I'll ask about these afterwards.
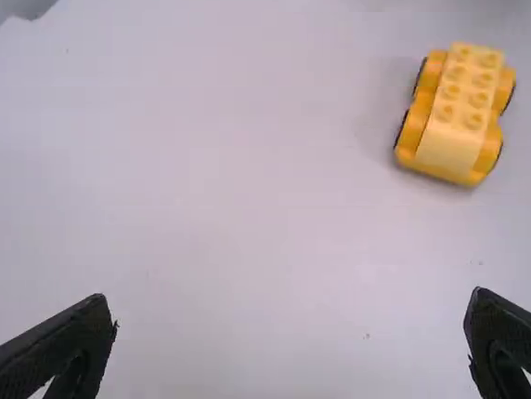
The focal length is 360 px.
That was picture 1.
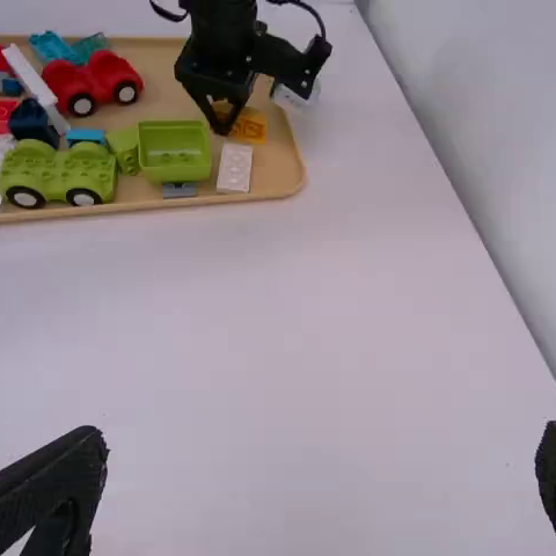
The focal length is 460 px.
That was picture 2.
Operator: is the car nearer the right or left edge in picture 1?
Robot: right
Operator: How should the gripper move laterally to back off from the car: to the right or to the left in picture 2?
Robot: right
